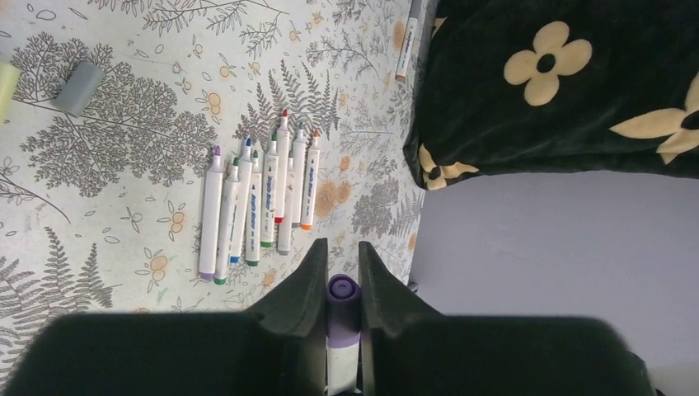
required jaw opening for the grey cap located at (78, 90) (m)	0.014
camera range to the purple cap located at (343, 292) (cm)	11.8
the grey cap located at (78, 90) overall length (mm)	30
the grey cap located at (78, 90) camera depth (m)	0.192
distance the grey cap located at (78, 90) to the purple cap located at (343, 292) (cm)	18.8
